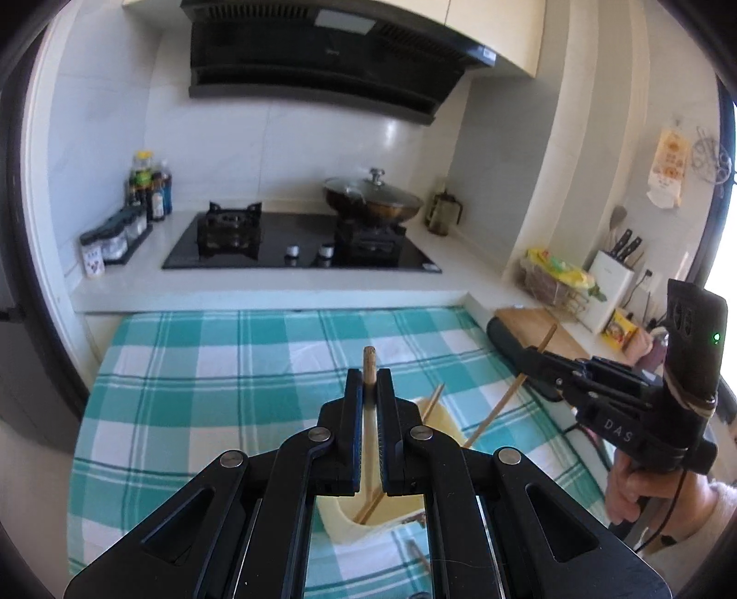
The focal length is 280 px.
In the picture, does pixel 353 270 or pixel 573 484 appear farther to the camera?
pixel 353 270

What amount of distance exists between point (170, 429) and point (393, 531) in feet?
1.111

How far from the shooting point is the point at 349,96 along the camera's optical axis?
0.757m

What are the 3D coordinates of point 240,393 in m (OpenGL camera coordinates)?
(-0.199, -0.141, -0.406)

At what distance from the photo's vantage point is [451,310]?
0.731 metres

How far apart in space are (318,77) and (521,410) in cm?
104.6

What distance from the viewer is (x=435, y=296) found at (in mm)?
708

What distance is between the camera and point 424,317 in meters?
0.681

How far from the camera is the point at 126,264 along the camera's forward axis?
1.695 ft

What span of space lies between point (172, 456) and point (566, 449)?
26.14 inches

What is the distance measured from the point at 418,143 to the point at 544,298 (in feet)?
2.519

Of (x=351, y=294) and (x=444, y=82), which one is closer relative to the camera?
(x=351, y=294)

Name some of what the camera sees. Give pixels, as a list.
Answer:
- wooden chopstick (370,369)

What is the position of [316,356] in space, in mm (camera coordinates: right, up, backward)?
(-91, -94, -512)

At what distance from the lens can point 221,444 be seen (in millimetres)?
325

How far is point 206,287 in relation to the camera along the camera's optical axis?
522 millimetres

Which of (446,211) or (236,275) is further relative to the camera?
(446,211)

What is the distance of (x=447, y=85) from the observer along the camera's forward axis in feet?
2.416
